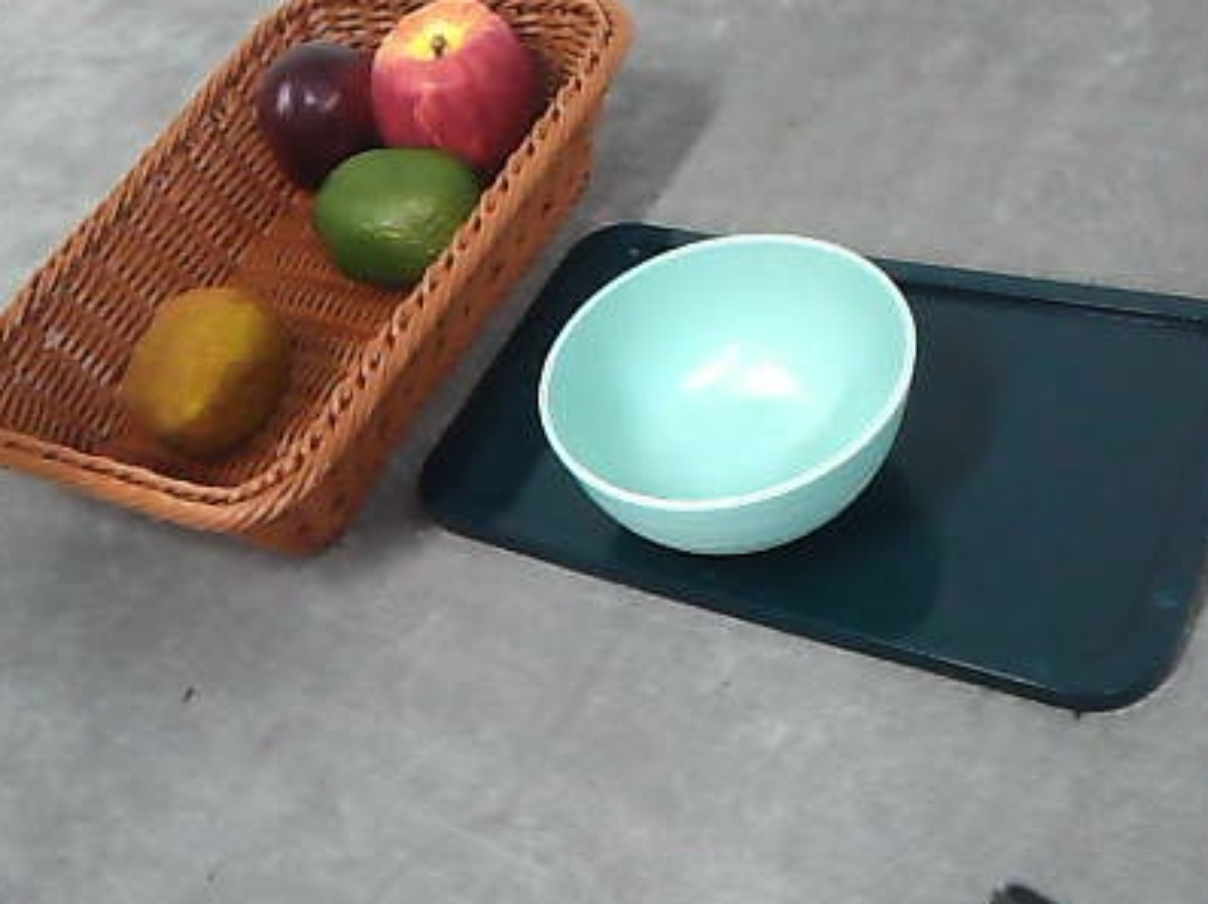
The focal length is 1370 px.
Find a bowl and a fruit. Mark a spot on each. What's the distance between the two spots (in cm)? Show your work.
Bowl: at (728, 388), depth: about 49.2 cm
Fruit: at (208, 369), depth: about 53.1 cm
Offset across the image: about 19.5 cm
Depth offset = 53.1 - 49.2 = 3.9 cm
Distance = sqrt(offset across the image^2 + depth offset^2) = sqrt(19.5^2 + 3.9^2) = 19.9 cm
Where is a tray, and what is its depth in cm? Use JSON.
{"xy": [1084, 491], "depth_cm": 43.7}
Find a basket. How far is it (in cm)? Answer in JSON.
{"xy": [108, 275], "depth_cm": 59.0}
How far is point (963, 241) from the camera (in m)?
0.52
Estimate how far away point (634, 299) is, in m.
0.48
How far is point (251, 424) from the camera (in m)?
0.55
